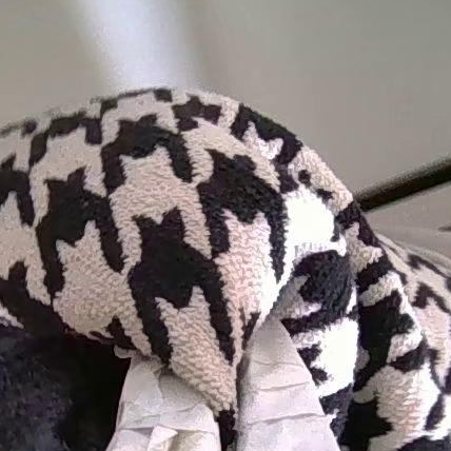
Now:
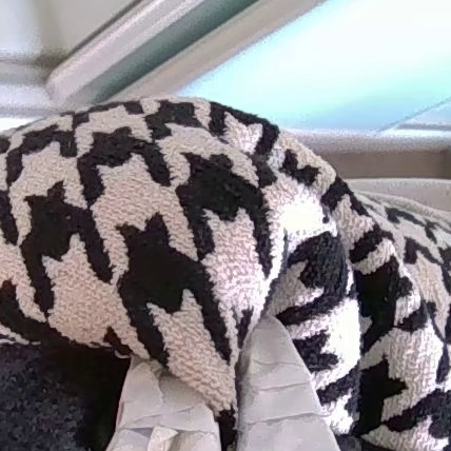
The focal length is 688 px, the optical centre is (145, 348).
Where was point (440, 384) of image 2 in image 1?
moved
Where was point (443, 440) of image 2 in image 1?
moved
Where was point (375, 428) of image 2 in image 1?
moved
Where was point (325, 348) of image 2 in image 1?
moved
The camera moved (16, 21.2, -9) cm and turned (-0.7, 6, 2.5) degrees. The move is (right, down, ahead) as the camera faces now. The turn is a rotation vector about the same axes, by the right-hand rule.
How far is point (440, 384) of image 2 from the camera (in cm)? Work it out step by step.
Same point in image 1: it moved, so can't triangulate
Depth: about 15.2 cm
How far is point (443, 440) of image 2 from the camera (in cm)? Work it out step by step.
Same point in image 1: it moved, so can't triangulate
Depth: about 15.9 cm
